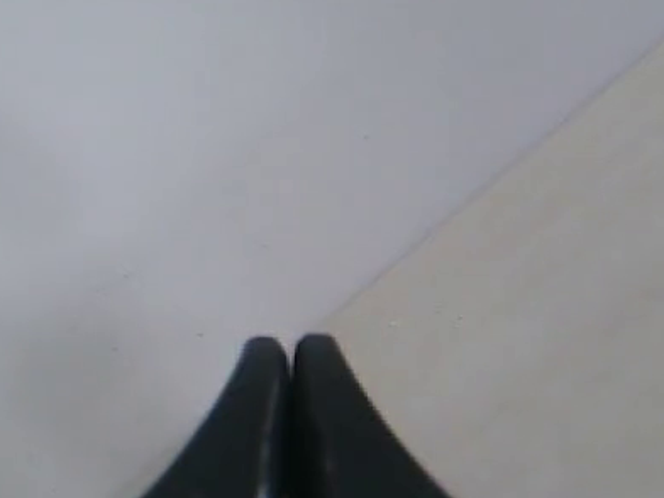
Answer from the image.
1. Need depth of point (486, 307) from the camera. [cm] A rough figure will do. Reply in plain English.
Estimated at 56 centimeters.
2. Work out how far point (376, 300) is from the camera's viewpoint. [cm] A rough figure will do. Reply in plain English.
Around 69 centimeters.
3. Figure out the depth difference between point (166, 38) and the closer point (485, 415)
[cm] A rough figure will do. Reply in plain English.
Depth difference is 13 centimeters.
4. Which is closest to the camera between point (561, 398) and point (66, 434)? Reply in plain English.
Should be point (561, 398).
